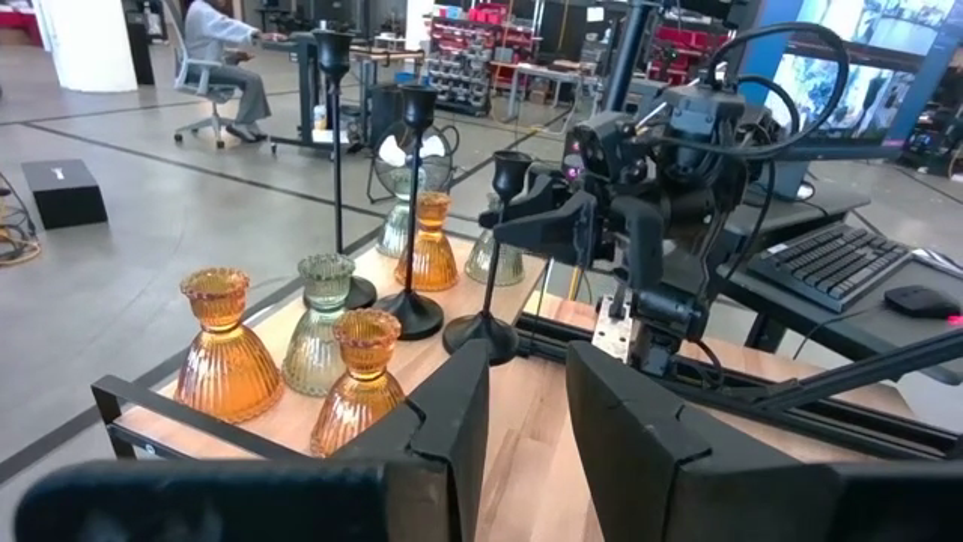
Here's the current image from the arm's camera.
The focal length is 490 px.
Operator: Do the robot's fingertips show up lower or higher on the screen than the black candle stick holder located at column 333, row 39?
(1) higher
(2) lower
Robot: 2
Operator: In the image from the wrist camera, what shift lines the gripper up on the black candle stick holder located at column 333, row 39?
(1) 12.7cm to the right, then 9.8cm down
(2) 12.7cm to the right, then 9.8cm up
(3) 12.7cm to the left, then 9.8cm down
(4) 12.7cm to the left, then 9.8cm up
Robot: 4
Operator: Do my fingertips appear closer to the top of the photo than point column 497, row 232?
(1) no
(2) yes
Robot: 1
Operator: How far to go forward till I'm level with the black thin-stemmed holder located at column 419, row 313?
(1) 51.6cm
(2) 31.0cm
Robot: 2
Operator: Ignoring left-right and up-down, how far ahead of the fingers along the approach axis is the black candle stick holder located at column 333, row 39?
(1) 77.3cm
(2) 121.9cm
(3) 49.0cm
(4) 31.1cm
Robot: 4
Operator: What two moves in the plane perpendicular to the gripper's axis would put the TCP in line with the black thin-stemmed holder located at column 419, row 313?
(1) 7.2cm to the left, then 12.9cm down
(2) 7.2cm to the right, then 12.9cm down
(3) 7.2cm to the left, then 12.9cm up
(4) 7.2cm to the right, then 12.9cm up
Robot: 1
